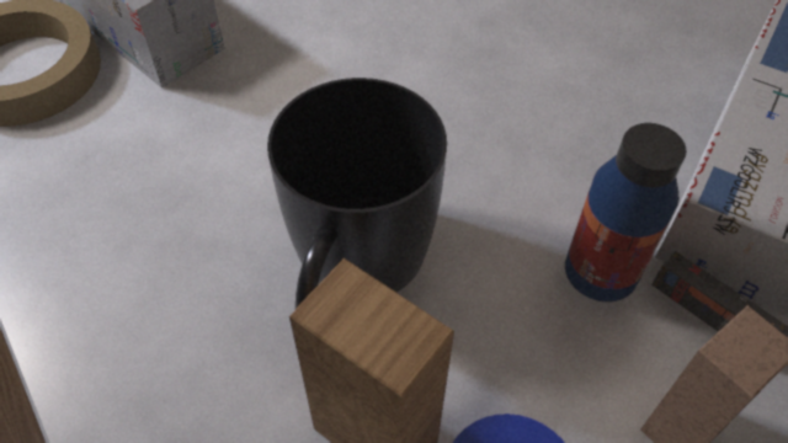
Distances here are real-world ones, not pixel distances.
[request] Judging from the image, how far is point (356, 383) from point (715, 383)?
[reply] 15.2cm
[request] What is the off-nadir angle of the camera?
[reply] 36°
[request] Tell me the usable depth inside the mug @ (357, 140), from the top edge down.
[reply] 9.3cm
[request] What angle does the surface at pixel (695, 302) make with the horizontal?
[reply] 90°
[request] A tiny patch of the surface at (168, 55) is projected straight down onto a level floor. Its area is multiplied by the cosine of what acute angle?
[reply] 90°
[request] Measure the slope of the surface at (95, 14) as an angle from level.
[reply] 90°
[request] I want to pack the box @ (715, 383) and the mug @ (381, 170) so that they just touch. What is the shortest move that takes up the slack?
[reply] 13.9cm
